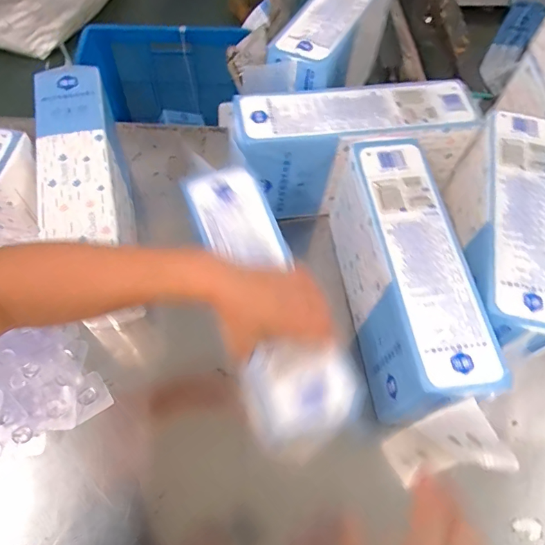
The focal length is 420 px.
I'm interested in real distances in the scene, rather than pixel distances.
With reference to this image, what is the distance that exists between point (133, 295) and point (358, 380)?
1.154 ft

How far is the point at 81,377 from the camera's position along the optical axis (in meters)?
0.524

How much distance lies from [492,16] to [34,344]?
256.3 cm

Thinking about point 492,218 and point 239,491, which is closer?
point 492,218

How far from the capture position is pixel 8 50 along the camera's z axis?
1.719 m

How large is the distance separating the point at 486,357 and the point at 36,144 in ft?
1.838

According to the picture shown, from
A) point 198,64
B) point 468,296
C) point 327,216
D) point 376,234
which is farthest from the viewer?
point 198,64

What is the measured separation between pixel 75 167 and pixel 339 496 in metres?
0.686

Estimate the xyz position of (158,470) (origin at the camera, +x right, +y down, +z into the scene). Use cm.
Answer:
(-21.4, 37.2, 73.4)

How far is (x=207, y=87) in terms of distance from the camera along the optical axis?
1.575 metres

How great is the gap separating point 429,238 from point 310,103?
24.1 cm

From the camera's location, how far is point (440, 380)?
15.79 inches

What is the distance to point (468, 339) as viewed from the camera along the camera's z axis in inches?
16.77

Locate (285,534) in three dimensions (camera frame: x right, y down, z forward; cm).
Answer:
(2.5, 48.7, 73.0)

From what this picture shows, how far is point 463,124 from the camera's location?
1.906 feet

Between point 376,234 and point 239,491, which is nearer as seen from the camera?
point 376,234

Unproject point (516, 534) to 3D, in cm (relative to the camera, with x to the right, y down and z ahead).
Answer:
(27.8, 30.1, 46.5)

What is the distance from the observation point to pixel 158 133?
0.743 meters

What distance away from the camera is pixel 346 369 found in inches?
23.21

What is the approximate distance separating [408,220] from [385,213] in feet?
0.088

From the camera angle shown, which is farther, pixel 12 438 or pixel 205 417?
pixel 205 417

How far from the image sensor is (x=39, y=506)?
1.478ft

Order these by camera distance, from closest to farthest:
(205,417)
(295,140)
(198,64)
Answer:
(295,140) → (205,417) → (198,64)
